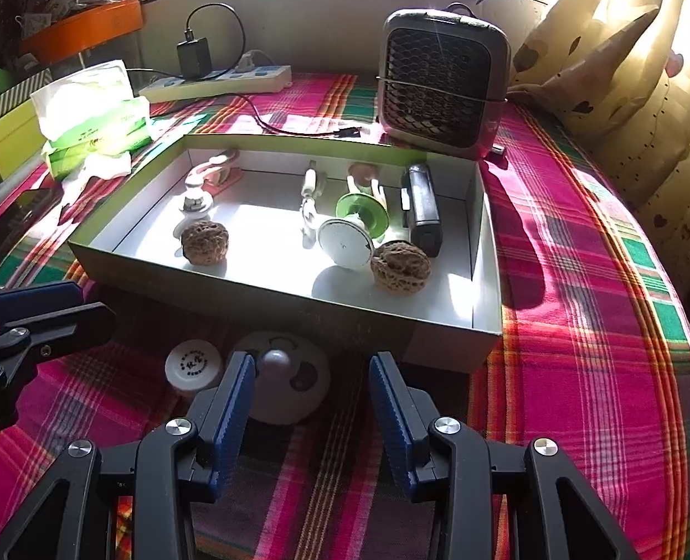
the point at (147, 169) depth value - 8.6in
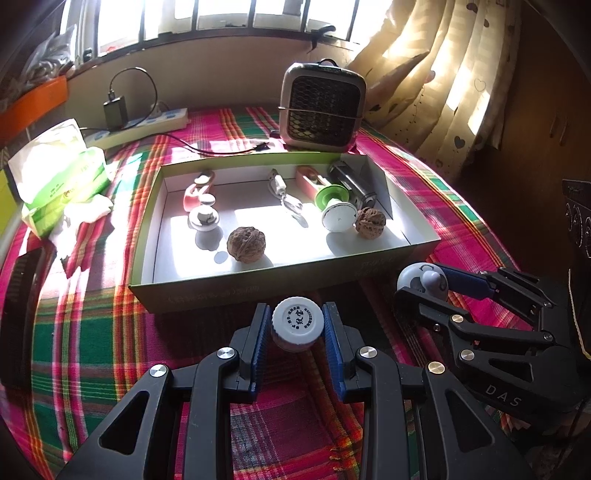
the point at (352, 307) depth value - 6.4in
